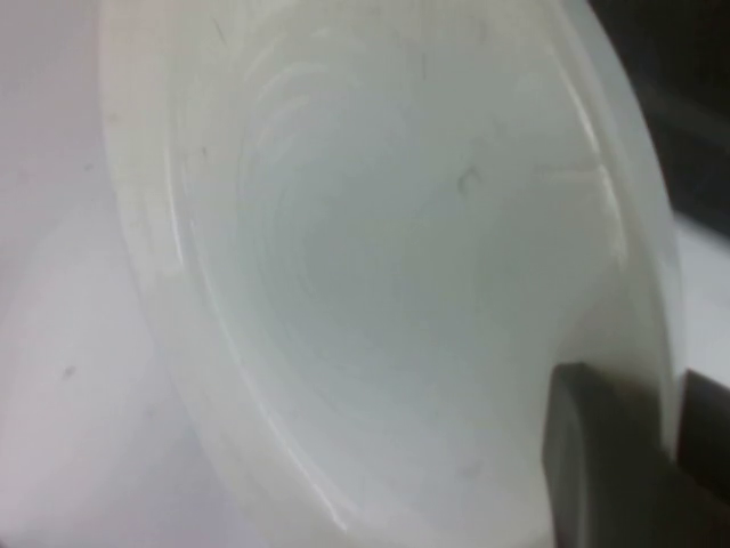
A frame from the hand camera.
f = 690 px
Behind point x=713, y=134, at a greater camera distance, sits point x=24, y=506, by 0.18 metres.
Depth comparison of point x=147, y=393 and point x=694, y=170: the farther is point x=147, y=393.
The extra depth of point x=58, y=73 over point x=175, y=454 is 0.15 metres.
Measured from the camera, point x=723, y=163 is 0.33 metres away.
The real-world distance between point x=175, y=454 and point x=713, y=134 is approximately 0.37 metres.
